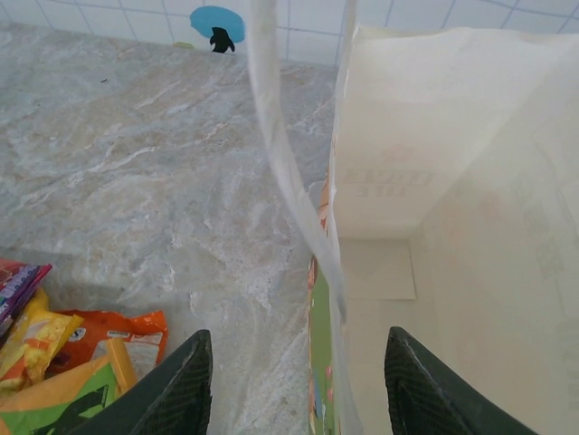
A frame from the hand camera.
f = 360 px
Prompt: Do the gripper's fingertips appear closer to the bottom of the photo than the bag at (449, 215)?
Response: Yes.

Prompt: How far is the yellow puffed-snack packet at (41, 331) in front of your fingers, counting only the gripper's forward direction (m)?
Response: 0.149 metres or so.

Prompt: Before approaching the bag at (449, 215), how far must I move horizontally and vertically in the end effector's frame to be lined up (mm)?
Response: It's 131 millimetres to the right and 59 millimetres down.

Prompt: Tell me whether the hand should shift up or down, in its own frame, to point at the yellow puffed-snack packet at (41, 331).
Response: The gripper should go down.

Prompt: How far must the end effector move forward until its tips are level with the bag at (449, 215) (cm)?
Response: Close to 20.8 centimetres.

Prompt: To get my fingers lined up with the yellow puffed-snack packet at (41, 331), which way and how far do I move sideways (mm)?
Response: 215 millimetres to the left or so.

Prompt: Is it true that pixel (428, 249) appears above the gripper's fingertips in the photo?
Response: Yes.

